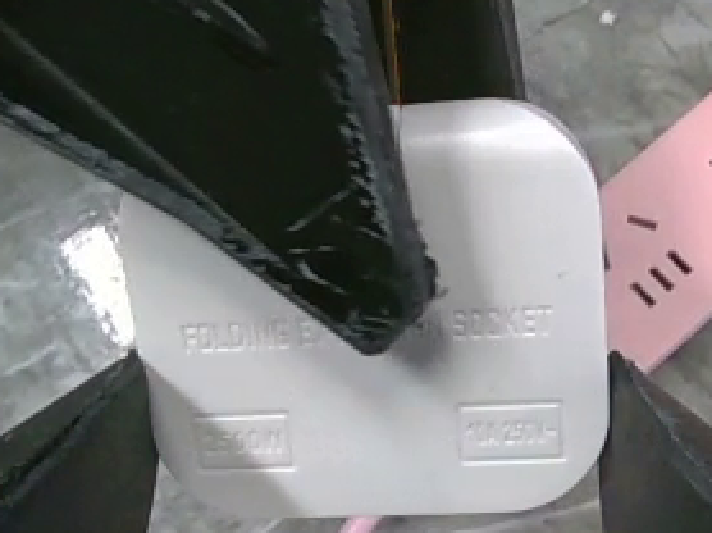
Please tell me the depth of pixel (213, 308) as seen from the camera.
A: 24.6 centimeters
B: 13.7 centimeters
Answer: B
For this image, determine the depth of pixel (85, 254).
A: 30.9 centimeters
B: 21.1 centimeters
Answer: A
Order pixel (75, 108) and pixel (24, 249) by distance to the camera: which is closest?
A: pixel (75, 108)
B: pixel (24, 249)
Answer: A
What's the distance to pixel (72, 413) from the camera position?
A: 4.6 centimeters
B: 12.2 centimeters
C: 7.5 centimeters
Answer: B
